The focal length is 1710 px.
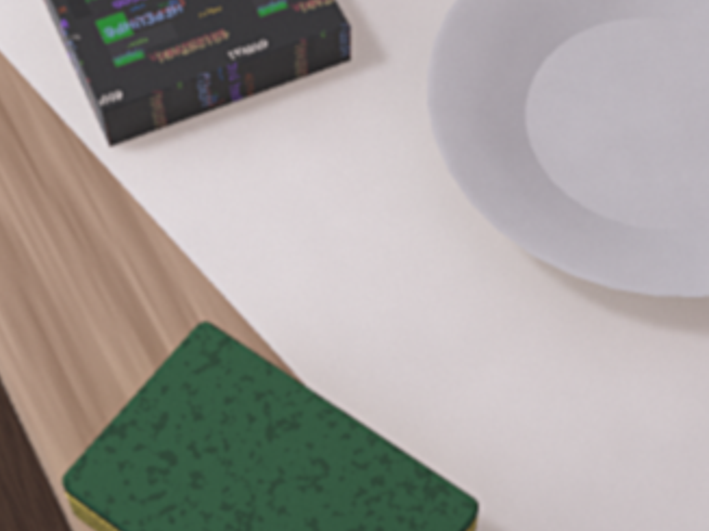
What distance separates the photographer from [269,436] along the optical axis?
1.674ft

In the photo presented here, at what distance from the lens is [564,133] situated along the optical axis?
59.1 centimetres

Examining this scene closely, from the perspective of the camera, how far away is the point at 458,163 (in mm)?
566

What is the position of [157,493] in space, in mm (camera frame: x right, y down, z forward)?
(-58, 66, 501)

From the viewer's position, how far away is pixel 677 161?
0.584 meters

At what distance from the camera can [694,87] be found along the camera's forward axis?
0.600 metres

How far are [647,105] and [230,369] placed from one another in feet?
0.596

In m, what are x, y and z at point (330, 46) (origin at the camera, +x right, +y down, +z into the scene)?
(-0.008, -0.077, 0.599)

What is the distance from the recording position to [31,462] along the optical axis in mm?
1458

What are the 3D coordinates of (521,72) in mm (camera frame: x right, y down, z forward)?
(59, -68, 601)

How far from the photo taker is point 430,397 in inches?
21.41

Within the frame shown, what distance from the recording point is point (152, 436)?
1.675ft

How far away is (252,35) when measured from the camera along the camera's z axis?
1.939 ft
